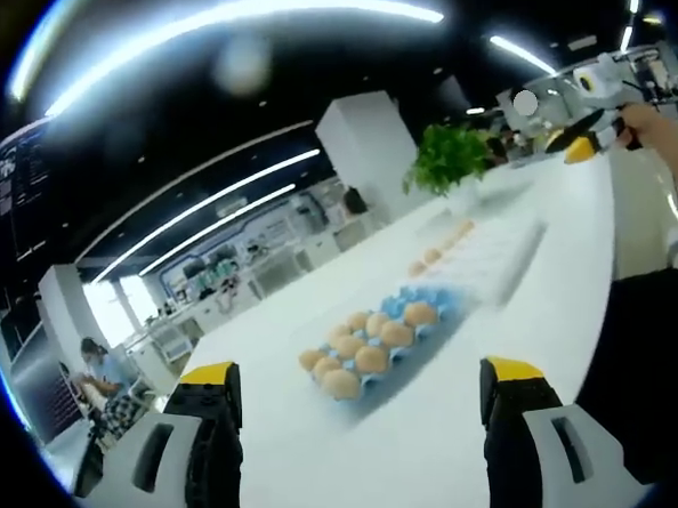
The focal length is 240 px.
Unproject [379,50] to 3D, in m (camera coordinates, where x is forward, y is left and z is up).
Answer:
(2.627, -0.534, 3.013)

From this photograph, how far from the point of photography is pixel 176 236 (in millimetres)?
4671

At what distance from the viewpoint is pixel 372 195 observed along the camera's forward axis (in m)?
3.71

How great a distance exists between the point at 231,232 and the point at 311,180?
7.085ft

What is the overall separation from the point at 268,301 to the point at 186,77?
8.603ft

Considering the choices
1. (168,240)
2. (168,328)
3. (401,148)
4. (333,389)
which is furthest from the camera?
(168,240)

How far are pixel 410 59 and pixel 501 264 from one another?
4.29 meters

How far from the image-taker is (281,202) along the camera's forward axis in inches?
206.61

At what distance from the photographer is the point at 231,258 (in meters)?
5.07

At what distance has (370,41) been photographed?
2385 millimetres

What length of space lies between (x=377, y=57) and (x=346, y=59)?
538 mm

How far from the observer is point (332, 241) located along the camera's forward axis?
3009 mm

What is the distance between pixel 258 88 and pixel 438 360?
3475mm

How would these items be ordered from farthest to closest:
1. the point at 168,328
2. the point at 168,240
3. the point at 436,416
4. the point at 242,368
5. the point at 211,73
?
1. the point at 168,240
2. the point at 168,328
3. the point at 211,73
4. the point at 242,368
5. the point at 436,416

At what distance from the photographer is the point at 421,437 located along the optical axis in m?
0.17

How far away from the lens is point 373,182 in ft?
11.34

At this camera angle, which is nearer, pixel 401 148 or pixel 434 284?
pixel 434 284

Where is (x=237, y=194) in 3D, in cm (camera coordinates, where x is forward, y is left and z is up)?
(495.9, 225.8, 130.0)

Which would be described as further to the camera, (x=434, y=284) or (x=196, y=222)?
(x=196, y=222)

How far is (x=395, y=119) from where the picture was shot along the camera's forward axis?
3.50 meters

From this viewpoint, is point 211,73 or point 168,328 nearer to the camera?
point 211,73

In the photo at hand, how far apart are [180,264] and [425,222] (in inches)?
219.40

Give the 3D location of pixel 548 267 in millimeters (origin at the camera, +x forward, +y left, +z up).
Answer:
(282, -335, -24)
